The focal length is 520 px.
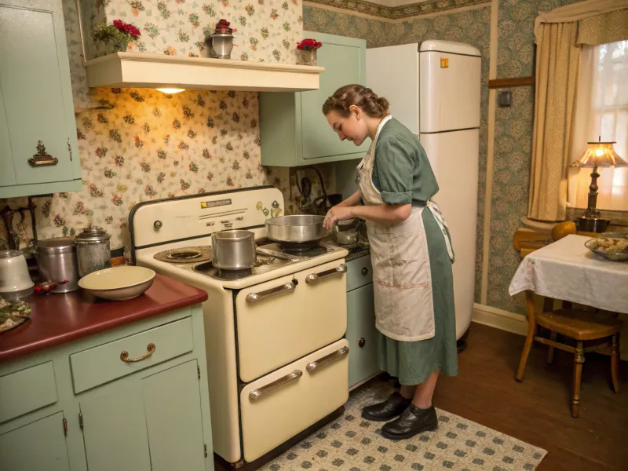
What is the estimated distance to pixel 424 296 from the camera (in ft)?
7.49

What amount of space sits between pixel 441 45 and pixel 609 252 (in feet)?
4.50

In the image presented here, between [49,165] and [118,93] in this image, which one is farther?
[118,93]

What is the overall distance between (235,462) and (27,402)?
3.02 ft

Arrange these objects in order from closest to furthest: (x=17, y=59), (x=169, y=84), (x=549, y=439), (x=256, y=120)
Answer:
(x=17, y=59) → (x=169, y=84) → (x=549, y=439) → (x=256, y=120)

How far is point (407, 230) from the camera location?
2238 mm

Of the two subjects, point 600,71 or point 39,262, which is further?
point 600,71

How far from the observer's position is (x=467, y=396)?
280cm

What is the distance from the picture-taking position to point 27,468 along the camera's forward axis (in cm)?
152

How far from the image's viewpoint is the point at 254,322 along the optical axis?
205cm

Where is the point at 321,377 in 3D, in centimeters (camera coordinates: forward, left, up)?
(239, -3, -65)

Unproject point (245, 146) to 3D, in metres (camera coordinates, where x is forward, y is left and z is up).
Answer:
(2.82, 0.37, 0.48)

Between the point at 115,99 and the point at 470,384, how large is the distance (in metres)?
2.34

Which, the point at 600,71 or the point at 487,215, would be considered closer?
the point at 600,71

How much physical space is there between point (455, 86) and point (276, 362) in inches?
74.6

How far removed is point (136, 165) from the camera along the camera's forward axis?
2.40m

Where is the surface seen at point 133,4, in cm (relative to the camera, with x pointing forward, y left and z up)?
(196, 68, 87)

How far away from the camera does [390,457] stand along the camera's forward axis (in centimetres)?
230

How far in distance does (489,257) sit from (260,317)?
214 centimetres

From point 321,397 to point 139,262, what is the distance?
1030 millimetres

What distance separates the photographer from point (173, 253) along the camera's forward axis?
7.77ft

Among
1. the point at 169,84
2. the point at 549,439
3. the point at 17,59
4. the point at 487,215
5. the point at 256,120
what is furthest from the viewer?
the point at 487,215

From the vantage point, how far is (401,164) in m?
2.09
